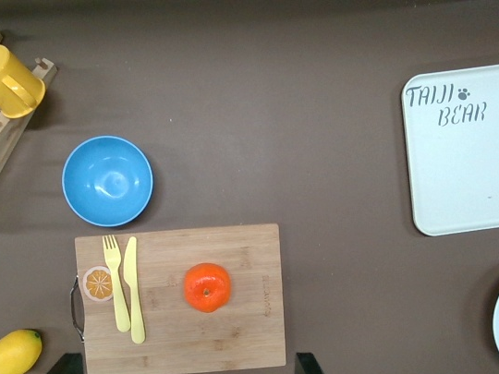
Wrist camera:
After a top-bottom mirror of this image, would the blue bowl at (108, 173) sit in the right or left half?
left

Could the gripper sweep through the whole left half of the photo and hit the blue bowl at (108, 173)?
yes

